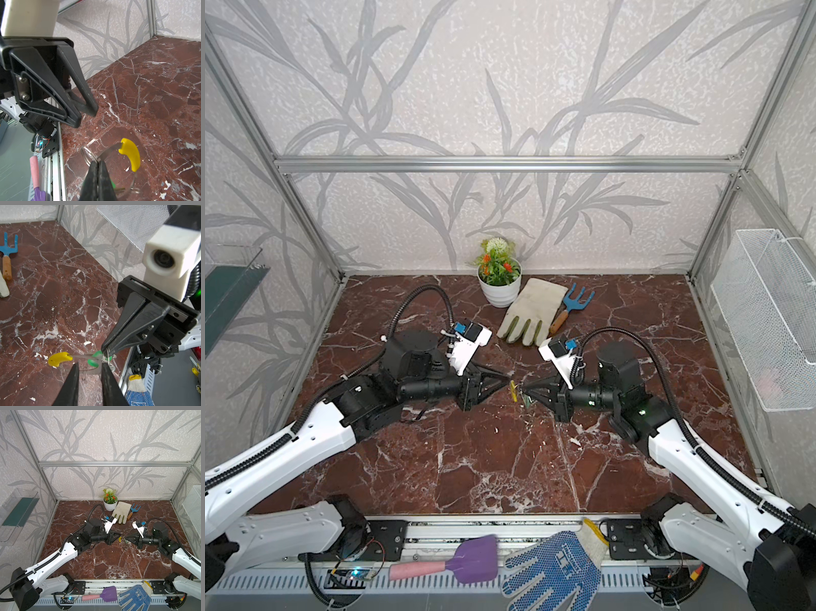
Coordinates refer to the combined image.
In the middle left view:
> What's the camera depth reading for the point at <89, 338>? [cm]
39.0 cm
> What's the difference between how far the point at <105, 329> is and how far the point at <16, 363> is from the camera? [cm]
19.4 cm
> Does the camera see the point at <51, 370> from a shorter distance than the point at <74, 341>?
Yep
> Of the two, the point at <184, 329> and the point at <112, 303>, which is closest to the camera?
The point at <184, 329>
